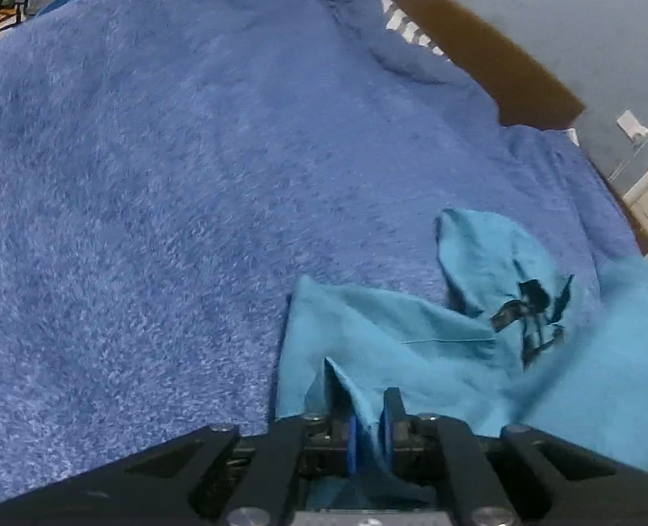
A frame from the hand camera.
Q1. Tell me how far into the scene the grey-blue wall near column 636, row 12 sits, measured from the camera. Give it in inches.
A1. 51.3 inches.

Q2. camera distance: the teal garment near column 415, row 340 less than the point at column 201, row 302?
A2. No.

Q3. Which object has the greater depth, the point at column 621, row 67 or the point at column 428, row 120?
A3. The point at column 621, row 67.

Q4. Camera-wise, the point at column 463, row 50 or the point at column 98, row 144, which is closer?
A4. The point at column 98, row 144.

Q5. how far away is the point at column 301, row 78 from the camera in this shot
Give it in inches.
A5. 31.4 inches.

